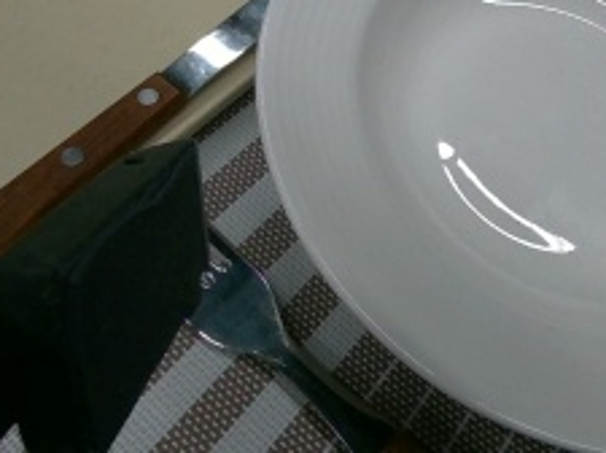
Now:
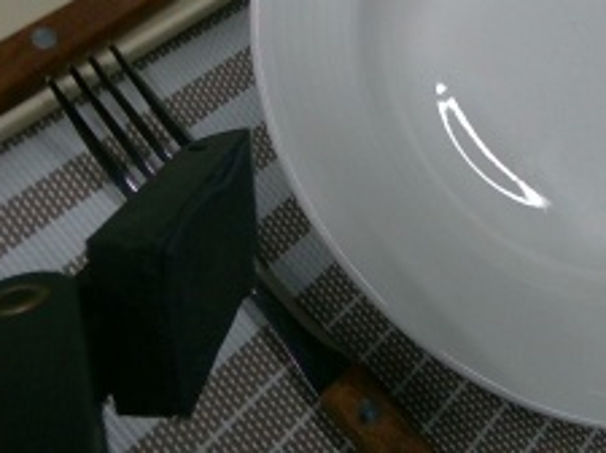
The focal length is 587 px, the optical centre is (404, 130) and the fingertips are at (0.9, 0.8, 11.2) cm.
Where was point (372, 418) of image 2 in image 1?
out of view
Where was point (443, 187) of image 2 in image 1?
[459, 243]
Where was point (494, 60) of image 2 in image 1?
[491, 115]
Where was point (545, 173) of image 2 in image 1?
[558, 217]
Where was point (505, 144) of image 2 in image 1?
[515, 194]
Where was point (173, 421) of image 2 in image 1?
out of view
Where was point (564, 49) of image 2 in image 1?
[556, 96]
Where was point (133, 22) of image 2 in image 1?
[151, 130]
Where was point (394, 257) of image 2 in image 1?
[421, 317]
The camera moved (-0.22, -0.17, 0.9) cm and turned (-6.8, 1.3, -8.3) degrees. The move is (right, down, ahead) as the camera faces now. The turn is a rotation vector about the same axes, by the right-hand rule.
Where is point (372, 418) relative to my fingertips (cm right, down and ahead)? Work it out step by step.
Match in image 1: out of view, so can't triangulate
Depth by eye ≈ 14.7 cm
Right of the camera = (x − centre x) × depth / focal length = (372 − 404) × 14.7 / 587 = -0.8 cm
Down from the camera = (y − centre y) × depth / focal length = (418 − 130) × 14.7 / 587 = 7.2 cm
From the fingertips = (right, down, depth) − fingertips = (-0.8, 7.2, 14.7) − (0.9, 0.8, 11.2) = (-1.7, 6.4, 3.5) cm
Between the fingers? no
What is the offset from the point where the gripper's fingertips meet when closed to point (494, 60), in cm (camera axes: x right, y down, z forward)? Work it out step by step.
Match in image 1: (491, 115)
Lens distortion: small
Corrected for the turn = (491, 115) rotated by (6.8, -1.3, 8.3) degrees = (484, 57)
Shift in x = 484 − 494 = -10 px
Pixels from centre = 484 − 404 = 80 px
Depth = (focal length × move right − pixels from centre × move ahead) / shift = (587 × (-0.22) − 80 × 0.9) / (-10) = (-129.14 − 72) / (-10) = -201.14 / (-10) = 20.1 cm
Right of the camera = (x − centre x) × depth / focal length = (494 − 404) × 20.1 / 587 = 3.1 cm
Down from the camera = (y − centre y) × depth / focal length = (60 − 130) × 20.1 / 587 = -2.4 cm
From the fingertips = (right, down, depth) − fingertips = (3.1, -2.4, 20.1) − (0.9, 0.8, 11.2) = (2.2, -3.2, 8.9) cm
Between the fingers? no
